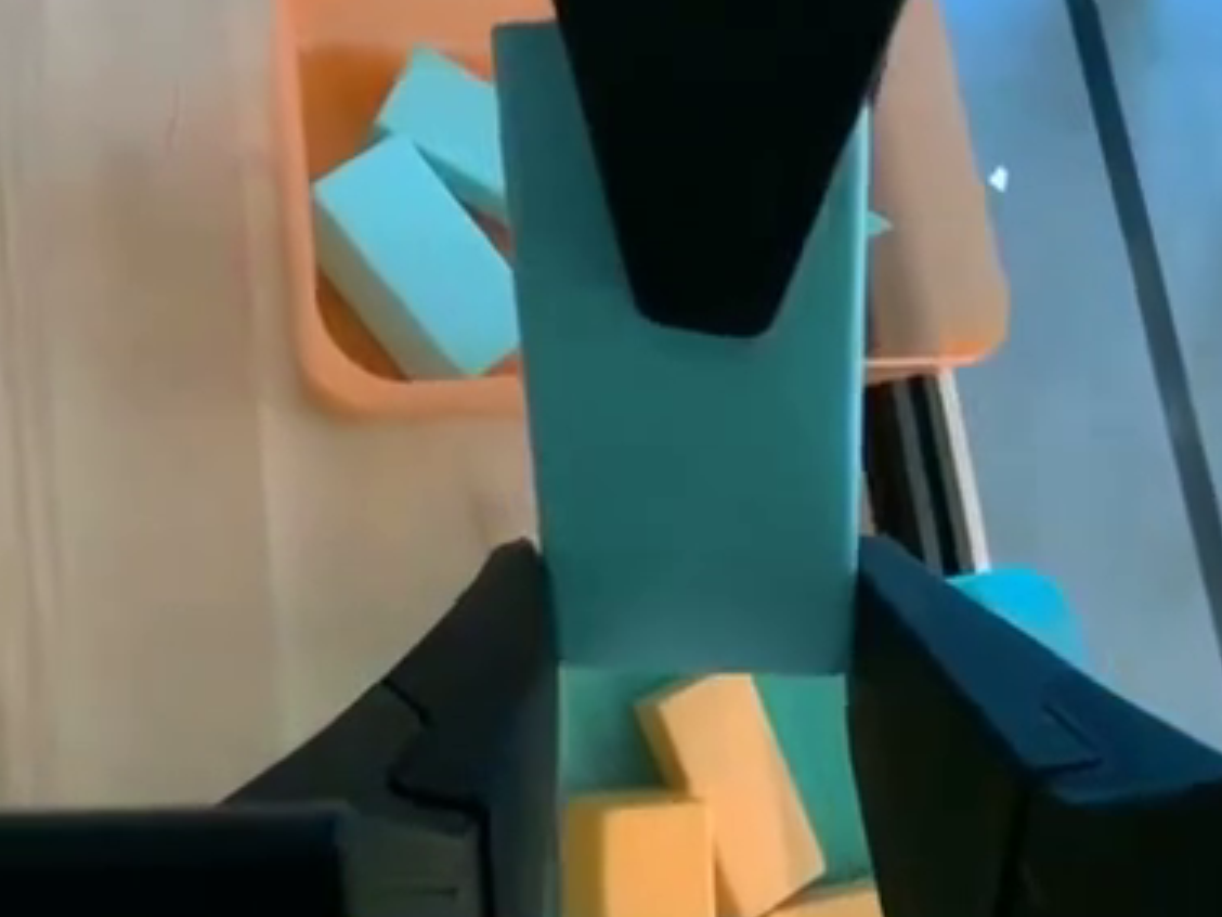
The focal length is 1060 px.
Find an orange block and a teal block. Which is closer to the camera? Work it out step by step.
Orange block: pixel (703, 720), depth ≈ 27.2 cm
Teal block: pixel (693, 427), depth ≈ 9.0 cm
Comparison: 9.0 < 27.2
Closer to the camera: teal block
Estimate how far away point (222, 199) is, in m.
0.28
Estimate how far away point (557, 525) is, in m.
0.09
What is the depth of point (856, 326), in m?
0.09
